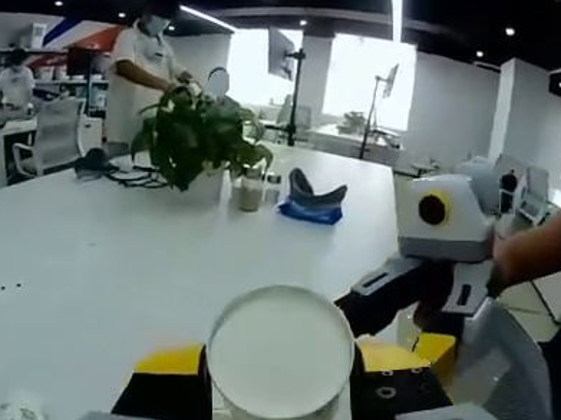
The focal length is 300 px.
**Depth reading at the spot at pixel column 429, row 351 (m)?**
0.14

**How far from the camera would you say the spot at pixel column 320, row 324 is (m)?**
0.10

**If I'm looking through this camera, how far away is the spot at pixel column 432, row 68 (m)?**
4.79

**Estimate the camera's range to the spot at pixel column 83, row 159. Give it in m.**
0.91

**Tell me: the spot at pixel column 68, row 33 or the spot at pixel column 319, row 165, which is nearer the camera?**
spot at pixel column 319, row 165

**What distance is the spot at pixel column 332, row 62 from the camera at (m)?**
5.41

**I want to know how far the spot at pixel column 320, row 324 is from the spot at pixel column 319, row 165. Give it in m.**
1.53

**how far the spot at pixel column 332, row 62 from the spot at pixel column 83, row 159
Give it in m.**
5.53

